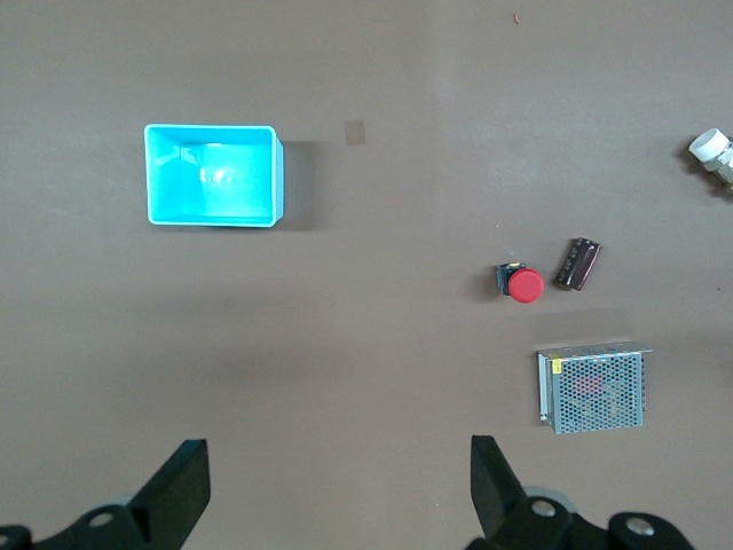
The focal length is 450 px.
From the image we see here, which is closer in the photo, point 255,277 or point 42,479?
point 255,277

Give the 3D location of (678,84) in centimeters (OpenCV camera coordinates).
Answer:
(36.9, -23.4, 52.6)

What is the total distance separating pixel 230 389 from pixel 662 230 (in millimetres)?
593

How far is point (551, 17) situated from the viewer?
519 mm

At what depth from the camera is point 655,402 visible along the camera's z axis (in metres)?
0.584

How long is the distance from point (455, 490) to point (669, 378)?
32.1cm

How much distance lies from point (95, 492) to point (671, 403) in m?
0.800

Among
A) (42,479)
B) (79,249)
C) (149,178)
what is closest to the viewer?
(149,178)

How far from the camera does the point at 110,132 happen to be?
0.549 m

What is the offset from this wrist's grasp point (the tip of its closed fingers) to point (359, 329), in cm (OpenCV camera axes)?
(-0.4, 0.2, 41.5)

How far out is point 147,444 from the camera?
1.997ft

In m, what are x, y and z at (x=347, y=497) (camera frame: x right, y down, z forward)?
(-0.031, 0.302, 0.613)

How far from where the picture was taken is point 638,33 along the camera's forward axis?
0.519m

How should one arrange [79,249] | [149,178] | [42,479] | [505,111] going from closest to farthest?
[149,178], [505,111], [79,249], [42,479]

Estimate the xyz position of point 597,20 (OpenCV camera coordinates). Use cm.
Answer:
(26.8, -30.6, 51.8)

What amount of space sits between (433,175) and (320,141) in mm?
146

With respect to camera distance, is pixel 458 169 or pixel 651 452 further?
pixel 651 452

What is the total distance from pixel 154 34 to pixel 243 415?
0.492 metres

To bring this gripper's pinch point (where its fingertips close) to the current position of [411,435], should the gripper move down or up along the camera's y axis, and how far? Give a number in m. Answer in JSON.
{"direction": "down", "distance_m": 0.148}

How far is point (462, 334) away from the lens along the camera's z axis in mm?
577

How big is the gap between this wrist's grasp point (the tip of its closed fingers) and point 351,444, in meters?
0.466

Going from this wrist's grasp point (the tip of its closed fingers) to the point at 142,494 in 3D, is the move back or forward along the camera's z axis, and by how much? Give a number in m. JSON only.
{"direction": "back", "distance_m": 0.049}

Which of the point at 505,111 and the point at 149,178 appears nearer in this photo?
the point at 149,178

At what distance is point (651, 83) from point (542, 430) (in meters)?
0.455

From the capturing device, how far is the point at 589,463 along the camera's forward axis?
1.963ft

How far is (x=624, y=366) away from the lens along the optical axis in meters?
0.545

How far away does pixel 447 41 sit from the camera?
1.723ft
